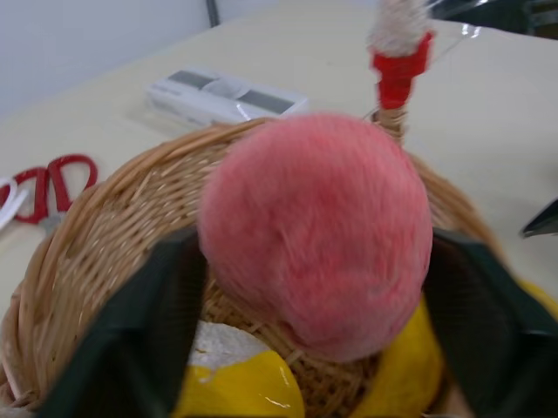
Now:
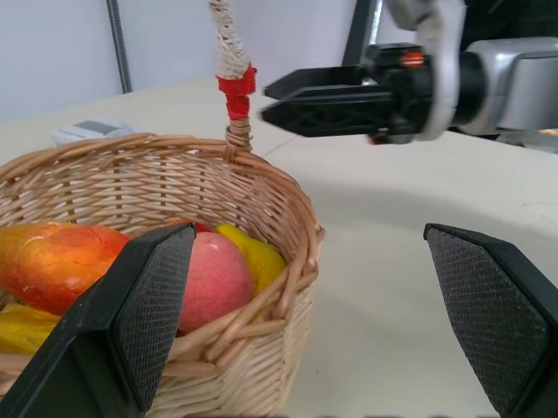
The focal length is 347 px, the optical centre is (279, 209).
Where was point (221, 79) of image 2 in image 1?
[378, 54]
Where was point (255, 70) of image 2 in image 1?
[429, 36]
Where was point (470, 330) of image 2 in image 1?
on the gripper
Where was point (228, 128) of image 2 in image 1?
[377, 117]
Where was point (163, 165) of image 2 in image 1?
hidden
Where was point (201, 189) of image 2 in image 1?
hidden
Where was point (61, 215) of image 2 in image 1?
[171, 216]
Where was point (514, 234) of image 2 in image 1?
out of view
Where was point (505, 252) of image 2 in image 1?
on the gripper
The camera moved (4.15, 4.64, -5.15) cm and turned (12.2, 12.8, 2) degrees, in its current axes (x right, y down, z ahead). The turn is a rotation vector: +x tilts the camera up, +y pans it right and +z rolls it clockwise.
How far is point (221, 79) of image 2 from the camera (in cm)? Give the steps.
Same point in image 1: (378, 54)
Lens distortion: small
With the camera's turn undone = (378, 54) rotated by (-12.2, -12.8, -2) degrees = (290, 138)
Parallax in x = 290 - 221 = 69 px
Pixels from centre = 290 - 279 = 11 px
Depth = (focal length * move right - pixels from centre * move ahead) / parallax = (347 * 4.15 - 11 * (-5.15)) / 69 = (1440.05 - (-56.65)) / 69 = 1496.7 / 69 = 21.7 cm
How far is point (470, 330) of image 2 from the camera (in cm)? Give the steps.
Same point in image 1: it moves with the camera, so can't triangulate
Depth ≈ 8.2 cm
